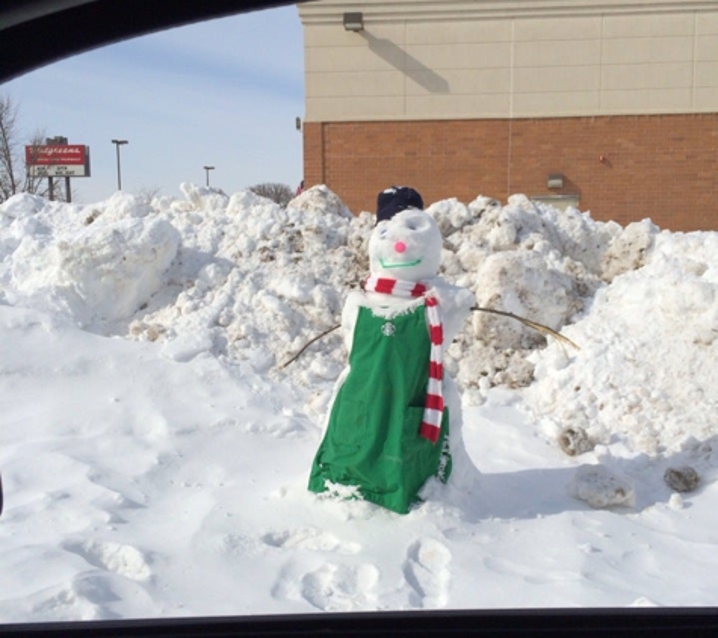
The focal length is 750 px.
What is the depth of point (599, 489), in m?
3.918
